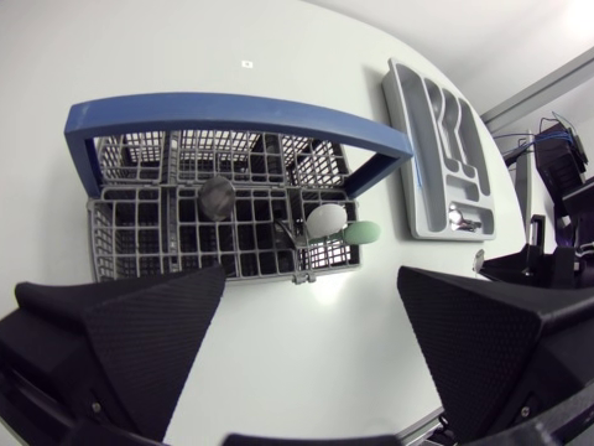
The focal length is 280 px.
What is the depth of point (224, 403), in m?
0.247
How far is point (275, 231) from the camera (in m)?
0.216
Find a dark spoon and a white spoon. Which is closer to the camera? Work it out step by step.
Dark spoon: at (218, 195), depth ≈ 18.7 cm
White spoon: at (326, 221), depth ≈ 20.9 cm
Comparison: 18.7 < 20.9
Closer: dark spoon
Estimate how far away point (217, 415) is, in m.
0.238
